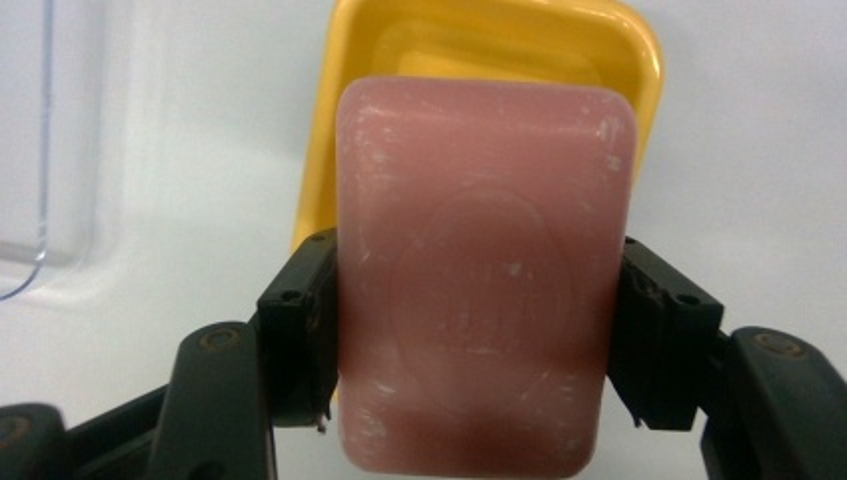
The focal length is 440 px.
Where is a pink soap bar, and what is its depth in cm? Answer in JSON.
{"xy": [486, 165], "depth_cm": 6.2}
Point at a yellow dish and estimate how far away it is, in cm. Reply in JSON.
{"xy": [580, 43], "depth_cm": 12.2}
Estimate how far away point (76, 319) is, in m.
0.170
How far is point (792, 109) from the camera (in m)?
0.149
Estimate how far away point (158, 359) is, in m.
0.172
